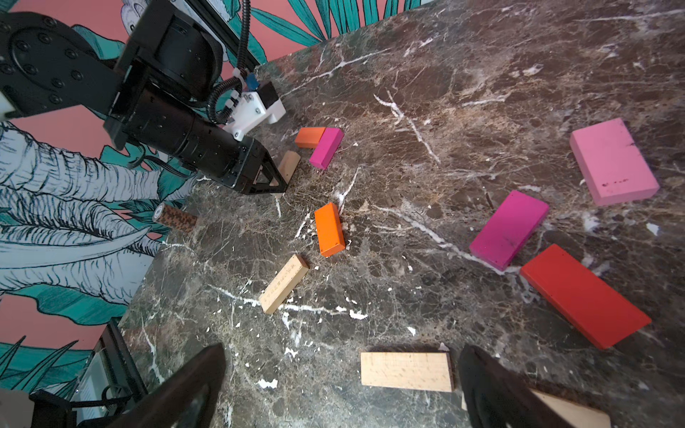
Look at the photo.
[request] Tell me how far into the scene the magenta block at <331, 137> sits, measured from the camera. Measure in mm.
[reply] 366 millimetres
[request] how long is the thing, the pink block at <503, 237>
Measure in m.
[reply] 0.062 metres
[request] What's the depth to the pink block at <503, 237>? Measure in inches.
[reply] 7.8 inches
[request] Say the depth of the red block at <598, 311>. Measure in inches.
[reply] 6.1 inches
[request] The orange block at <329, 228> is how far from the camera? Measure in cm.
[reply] 30.0 centimetres
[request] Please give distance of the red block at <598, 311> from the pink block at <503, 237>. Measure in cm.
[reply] 6.8 centimetres
